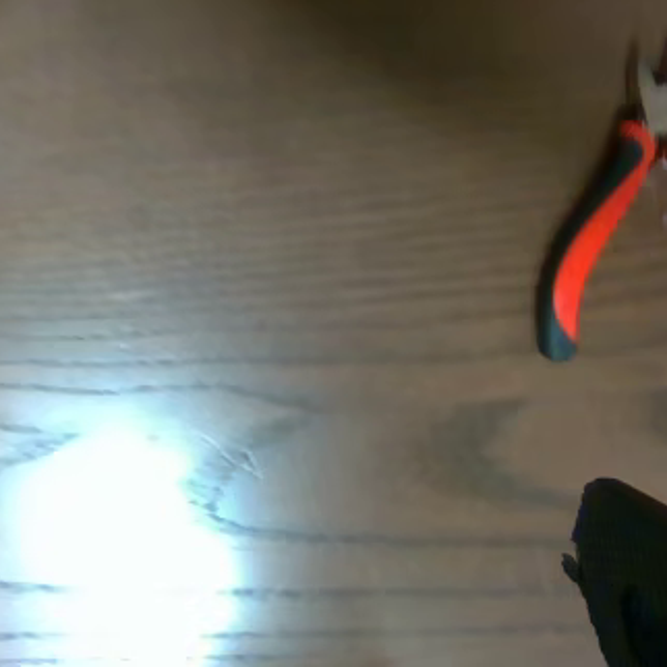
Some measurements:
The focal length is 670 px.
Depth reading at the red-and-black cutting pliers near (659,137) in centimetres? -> 21.9 centimeters.
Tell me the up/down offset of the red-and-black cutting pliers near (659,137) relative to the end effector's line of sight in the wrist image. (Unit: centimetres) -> Up 2.6 centimeters.
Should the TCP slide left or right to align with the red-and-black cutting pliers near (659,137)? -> Right.
